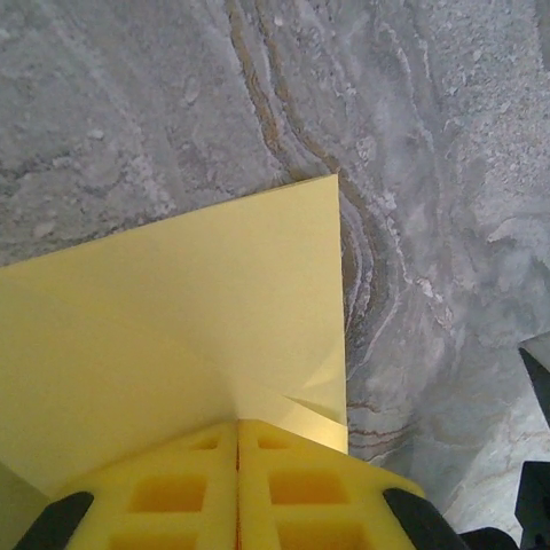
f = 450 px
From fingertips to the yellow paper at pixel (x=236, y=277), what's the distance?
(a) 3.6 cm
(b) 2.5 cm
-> a
